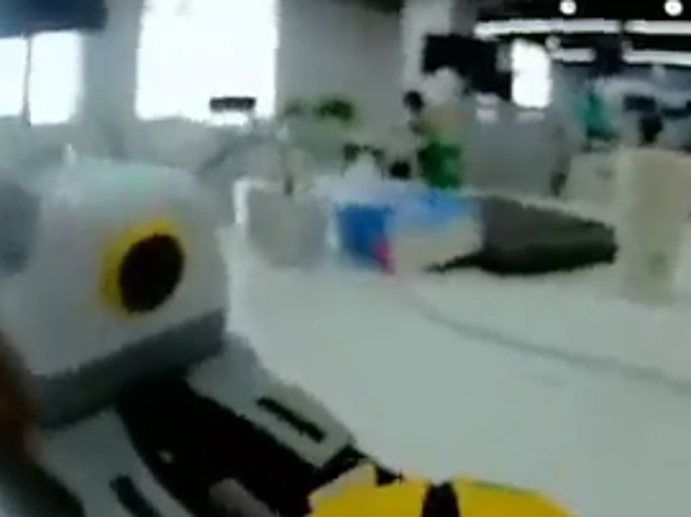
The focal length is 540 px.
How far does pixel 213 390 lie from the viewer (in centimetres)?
16.8

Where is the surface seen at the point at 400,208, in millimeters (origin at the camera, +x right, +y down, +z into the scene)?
(53, -48, 518)

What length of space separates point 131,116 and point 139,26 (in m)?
0.79

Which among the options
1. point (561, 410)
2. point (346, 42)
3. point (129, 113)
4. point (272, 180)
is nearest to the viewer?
point (561, 410)

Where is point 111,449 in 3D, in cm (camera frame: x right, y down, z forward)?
(-6.8, 5.4, 13.8)

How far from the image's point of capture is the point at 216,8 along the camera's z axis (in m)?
4.66

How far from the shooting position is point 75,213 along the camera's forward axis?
5.18 inches

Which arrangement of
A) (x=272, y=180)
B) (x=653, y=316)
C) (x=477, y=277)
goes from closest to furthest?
(x=653, y=316)
(x=477, y=277)
(x=272, y=180)

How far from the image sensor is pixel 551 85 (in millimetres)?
4726

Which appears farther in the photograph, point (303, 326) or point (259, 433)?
point (303, 326)

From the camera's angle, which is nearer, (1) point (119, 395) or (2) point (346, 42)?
(1) point (119, 395)

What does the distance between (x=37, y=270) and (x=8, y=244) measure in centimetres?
1.5

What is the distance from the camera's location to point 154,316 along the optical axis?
15.2cm

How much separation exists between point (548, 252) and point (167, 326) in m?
0.44

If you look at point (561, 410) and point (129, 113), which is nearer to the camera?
point (561, 410)

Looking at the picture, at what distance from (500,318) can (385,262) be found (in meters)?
0.14

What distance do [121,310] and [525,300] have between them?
353 millimetres

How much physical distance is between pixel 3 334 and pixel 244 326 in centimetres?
25.1

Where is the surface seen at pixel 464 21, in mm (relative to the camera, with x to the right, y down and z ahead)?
(1192, -2483, 5217)

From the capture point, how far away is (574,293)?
1.445 ft

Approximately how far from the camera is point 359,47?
18.575ft

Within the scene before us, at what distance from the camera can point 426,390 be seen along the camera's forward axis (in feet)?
0.95

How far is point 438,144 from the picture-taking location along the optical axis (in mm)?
957
